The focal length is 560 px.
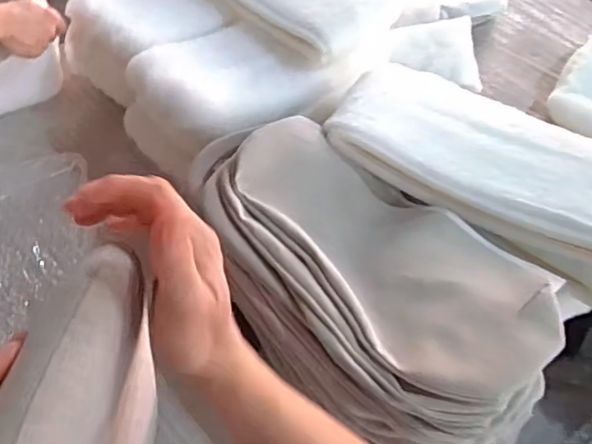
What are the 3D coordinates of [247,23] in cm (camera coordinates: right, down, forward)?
(-9.1, -36.1, 100.2)

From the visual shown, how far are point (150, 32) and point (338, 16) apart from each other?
31.6 centimetres

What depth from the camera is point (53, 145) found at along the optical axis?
3.189 ft

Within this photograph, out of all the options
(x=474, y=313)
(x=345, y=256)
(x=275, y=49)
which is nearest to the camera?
(x=474, y=313)

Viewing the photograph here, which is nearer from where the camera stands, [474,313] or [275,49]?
[474,313]

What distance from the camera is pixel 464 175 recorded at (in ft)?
2.763

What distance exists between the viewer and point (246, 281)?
69.6 centimetres

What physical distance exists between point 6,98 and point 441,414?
0.866 meters

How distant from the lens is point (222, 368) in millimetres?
362

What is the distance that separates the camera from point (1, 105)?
951 mm

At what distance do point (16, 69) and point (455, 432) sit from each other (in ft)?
2.872

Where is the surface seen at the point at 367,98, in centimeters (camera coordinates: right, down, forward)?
(10.2, -19.0, 87.5)

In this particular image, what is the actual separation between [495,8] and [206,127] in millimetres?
818

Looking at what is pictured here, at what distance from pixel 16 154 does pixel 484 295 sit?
2.481ft

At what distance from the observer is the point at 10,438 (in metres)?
0.266

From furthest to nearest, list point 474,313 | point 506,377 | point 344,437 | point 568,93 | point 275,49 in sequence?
point 568,93
point 275,49
point 474,313
point 506,377
point 344,437

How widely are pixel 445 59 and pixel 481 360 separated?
2.390 ft

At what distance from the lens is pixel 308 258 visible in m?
0.682

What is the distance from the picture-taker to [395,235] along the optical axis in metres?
0.785

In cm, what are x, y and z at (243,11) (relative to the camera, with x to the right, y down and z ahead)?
(-9.9, -38.4, 100.1)

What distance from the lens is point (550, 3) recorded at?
167.8 cm

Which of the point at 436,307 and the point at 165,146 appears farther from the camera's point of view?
the point at 165,146
